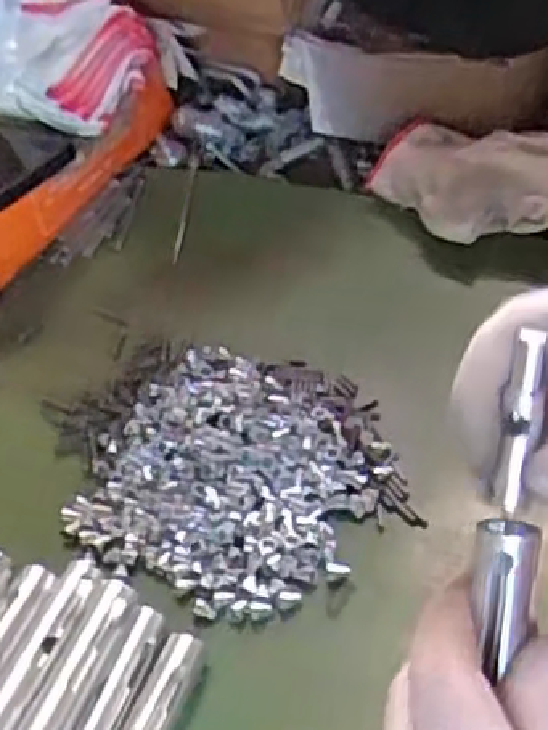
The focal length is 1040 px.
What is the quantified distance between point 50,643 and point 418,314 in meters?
0.258

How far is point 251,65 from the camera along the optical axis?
26.66 inches

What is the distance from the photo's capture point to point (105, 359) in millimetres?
548

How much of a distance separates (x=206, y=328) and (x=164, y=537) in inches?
5.61

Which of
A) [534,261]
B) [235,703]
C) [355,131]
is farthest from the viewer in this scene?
[355,131]

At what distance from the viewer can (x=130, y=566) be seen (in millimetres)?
452

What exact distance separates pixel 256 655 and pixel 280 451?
0.327 ft

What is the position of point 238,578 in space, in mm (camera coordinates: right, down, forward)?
(-15, 91, 436)

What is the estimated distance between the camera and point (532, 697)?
0.280 m

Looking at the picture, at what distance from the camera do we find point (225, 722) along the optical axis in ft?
1.306

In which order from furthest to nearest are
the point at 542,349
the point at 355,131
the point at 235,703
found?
the point at 355,131 → the point at 235,703 → the point at 542,349

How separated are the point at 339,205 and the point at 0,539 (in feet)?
0.872

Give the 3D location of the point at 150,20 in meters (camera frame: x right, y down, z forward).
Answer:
(-0.074, -0.204, 0.641)

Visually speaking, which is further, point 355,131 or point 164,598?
point 355,131

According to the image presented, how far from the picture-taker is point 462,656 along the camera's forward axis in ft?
0.922

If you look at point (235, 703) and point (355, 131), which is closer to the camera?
point (235, 703)

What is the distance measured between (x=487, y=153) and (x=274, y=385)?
0.164 meters

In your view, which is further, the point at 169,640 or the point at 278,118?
the point at 278,118

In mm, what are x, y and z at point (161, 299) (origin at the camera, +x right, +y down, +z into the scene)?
(-62, -35, 578)

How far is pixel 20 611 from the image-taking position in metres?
0.414

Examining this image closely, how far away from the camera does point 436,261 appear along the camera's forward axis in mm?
548

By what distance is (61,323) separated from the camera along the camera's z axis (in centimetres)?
58.0

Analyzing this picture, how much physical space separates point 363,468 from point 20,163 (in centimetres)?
31.8
